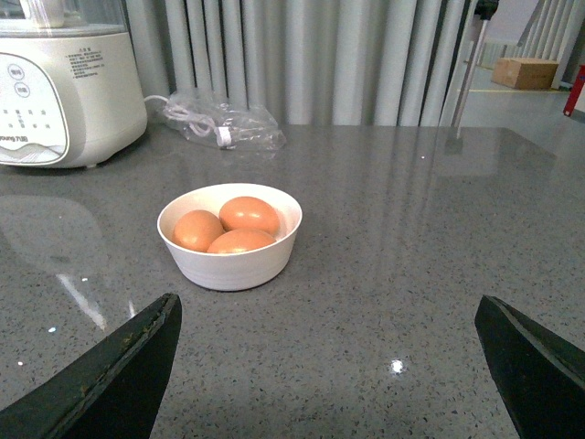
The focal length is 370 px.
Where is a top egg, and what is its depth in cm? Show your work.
Location: (242, 212)
Edge pixels: (220, 211), (278, 218)
Apparent span = √((278 - 220)² + (218 - 211)²) = 58 px
True span ≈ 5.4 cm
Depth = focal length × true span / apparent span = 370 × 5.4 / 58 = 34.4 cm
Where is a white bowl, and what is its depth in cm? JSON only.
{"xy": [247, 270], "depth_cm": 27.2}
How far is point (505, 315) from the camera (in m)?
0.088
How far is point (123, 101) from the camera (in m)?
0.513
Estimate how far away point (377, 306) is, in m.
0.279
